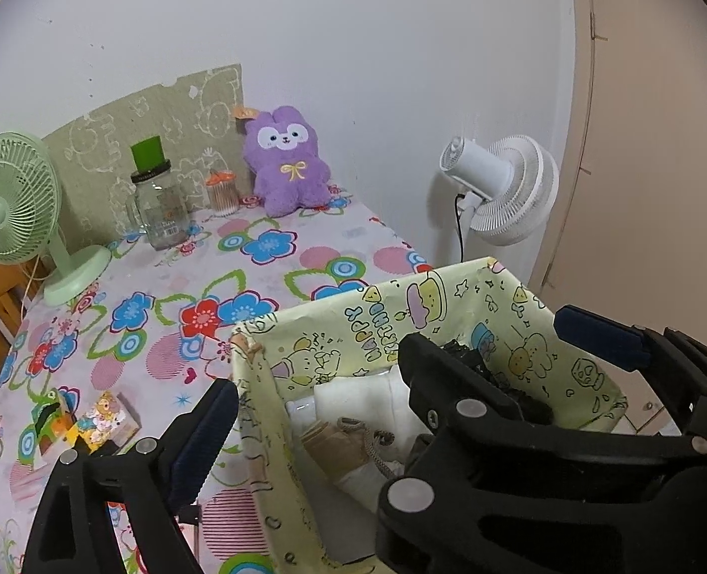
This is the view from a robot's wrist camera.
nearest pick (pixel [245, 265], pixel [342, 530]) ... pixel [342, 530]
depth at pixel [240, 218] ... 50.6 centimeters
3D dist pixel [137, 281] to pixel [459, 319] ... 43.6 centimeters
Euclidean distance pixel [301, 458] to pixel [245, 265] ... 27.5 centimeters
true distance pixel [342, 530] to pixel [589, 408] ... 17.4 centimeters
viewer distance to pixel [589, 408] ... 13.7 centimeters
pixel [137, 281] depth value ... 38.2 centimeters
